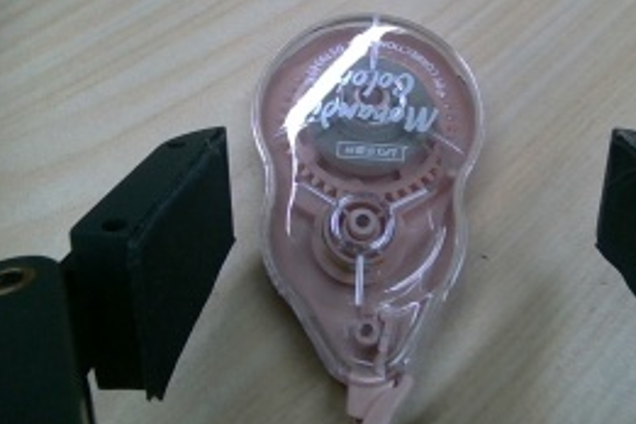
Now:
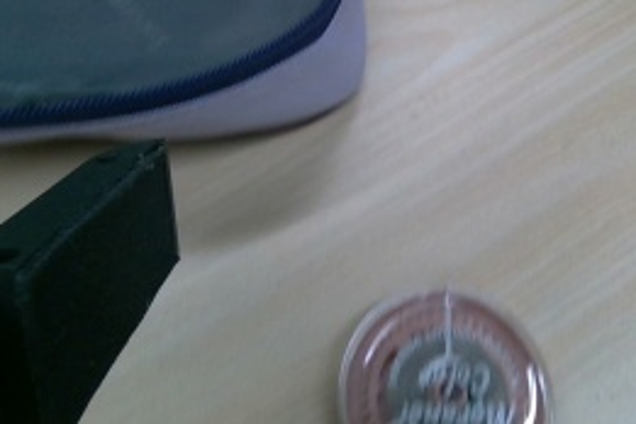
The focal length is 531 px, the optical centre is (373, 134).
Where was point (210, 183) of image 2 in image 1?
out of view
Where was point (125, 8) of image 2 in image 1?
out of view
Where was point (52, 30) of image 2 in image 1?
out of view
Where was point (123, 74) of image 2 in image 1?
out of view
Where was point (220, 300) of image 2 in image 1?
out of view
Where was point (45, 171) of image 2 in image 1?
out of view
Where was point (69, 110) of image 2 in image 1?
out of view
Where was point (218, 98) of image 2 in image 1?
out of view
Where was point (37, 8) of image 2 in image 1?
out of view
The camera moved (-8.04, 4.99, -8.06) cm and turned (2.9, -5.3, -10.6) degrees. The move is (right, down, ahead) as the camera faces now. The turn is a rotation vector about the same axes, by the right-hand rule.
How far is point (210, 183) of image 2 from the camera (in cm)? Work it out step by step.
In image 1: out of view, so can't triangulate
Depth ~ 16.4 cm
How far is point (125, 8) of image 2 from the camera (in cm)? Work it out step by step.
In image 1: out of view, so can't triangulate
Depth ~ 19.7 cm
